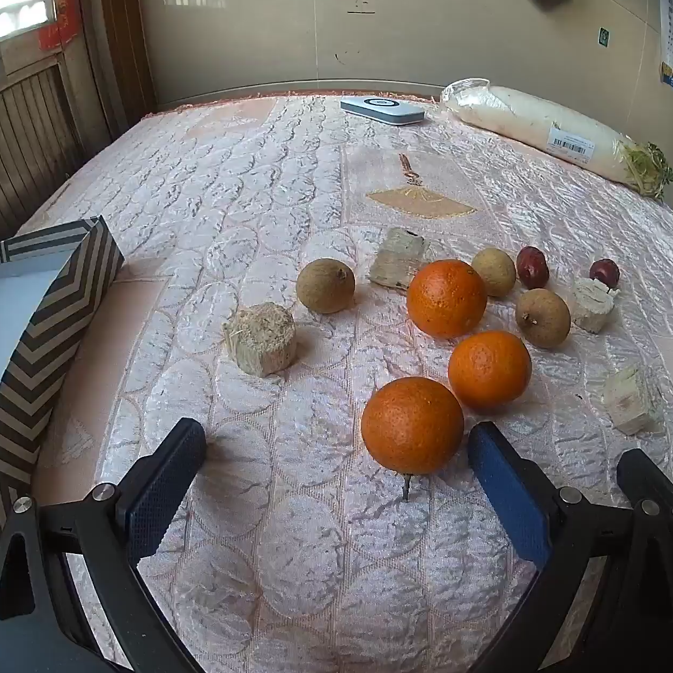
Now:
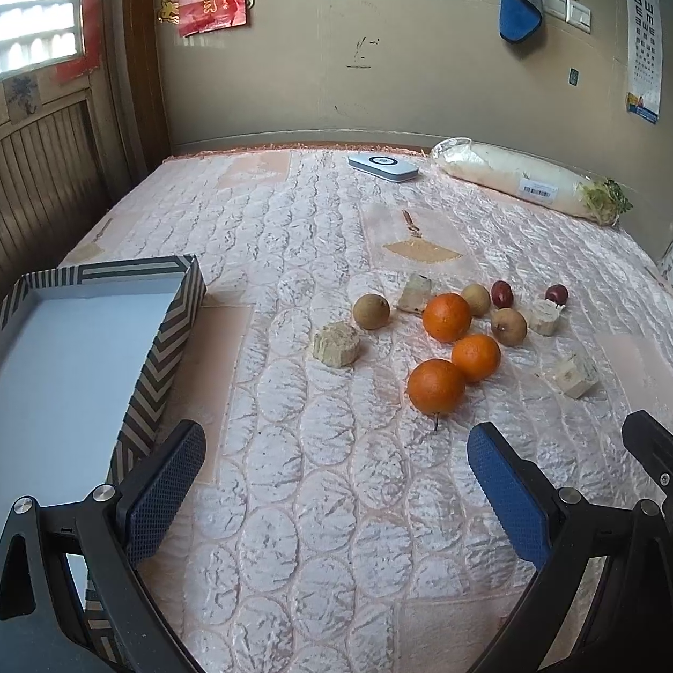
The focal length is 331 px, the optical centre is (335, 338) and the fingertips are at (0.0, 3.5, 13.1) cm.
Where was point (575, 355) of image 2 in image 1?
[637, 371]
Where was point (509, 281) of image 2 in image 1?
[541, 248]
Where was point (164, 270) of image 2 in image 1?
[72, 239]
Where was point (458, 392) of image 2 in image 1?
[451, 444]
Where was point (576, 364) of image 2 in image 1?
[639, 387]
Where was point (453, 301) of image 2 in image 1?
[457, 273]
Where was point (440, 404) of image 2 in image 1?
[413, 466]
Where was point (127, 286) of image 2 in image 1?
[47, 260]
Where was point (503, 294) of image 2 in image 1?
[534, 266]
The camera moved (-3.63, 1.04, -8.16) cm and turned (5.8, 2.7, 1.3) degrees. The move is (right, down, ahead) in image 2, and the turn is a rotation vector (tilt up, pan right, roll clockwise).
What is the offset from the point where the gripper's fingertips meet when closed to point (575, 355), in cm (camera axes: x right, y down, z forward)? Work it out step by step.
Same point in image 1: (637, 371)
Lens distortion: large, but it has little effect on this depth
With the camera's turn undone = (637, 371) rotated by (-5.8, -2.7, -1.3) degrees = (614, 397)
Disparity in y = 397 - 355 = 42 px
Pixels from centre = 397 - 338 = 59 px
Depth = (focal length * move down - pixels from centre * move ahead) / disparity = (331 * 1.04 - 59 * (-8.16)) / 42 = (344.24 - (-481.44)) / 42 = 825.68 / 42 = 19.7 cm
Right of the camera ≈ 17.7 cm
Down from the camera ≈ 1.3 cm
From the fingertips = (right, down, depth) - fingertips = (17.7, 1.3, 19.7) - (0.0, 3.5, 13.1) = (17.7, -2.2, 6.6) cm
Between the fingers? no
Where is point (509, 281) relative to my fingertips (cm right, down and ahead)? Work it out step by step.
Same point in image 1: (541, 248)
Lens distortion: too large to triangulate
Estimated depth ≈ 27.4 cm
Right of the camera ≈ 16.1 cm
Down from the camera ≈ -5.3 cm
From the fingertips = (right, down, depth) - fingertips = (16.1, -5.3, 27.4) - (0.0, 3.5, 13.1) = (16.1, -8.8, 14.3) cm
Between the fingers? no
